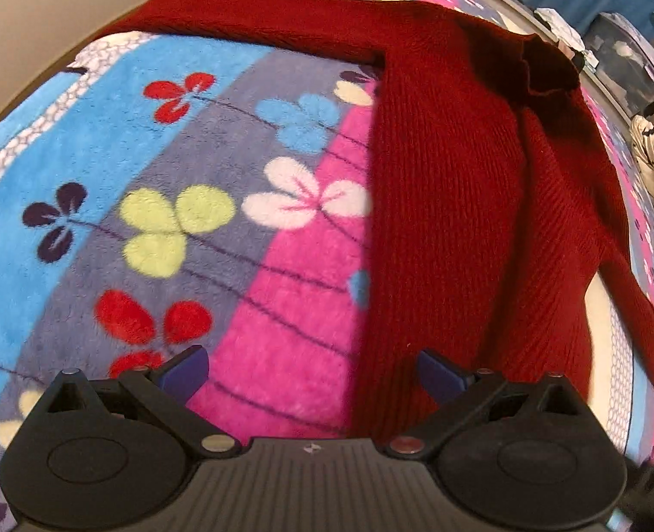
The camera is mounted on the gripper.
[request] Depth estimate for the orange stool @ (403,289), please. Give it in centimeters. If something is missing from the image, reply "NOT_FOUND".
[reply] NOT_FOUND
[request] Find a flowered fleece blanket and give the pixel. If something is missing from the image, reply "NOT_FOUND".
[reply] (186,209)
[request] Does the dark red ribbed knit sweater @ (448,209) fall at a range of less than 9 centimetres from the camera? Return a boolean. If something is missing from the image, reply "NOT_FOUND".
[reply] false
